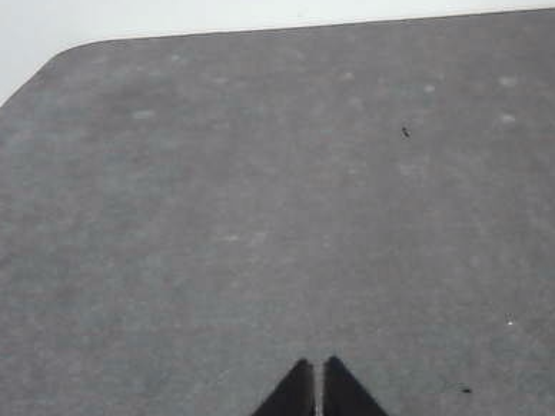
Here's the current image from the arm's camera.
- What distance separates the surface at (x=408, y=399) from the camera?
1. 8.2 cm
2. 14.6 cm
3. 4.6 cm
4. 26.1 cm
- 4.
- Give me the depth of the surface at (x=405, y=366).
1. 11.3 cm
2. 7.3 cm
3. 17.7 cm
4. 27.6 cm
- 4.
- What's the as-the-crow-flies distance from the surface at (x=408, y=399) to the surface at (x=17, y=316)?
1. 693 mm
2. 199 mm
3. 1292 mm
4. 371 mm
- 2.
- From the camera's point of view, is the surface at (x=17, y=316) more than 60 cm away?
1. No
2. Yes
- 1.
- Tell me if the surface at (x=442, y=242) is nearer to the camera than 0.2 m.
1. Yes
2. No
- 2.
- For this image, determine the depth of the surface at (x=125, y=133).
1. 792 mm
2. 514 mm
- 2.
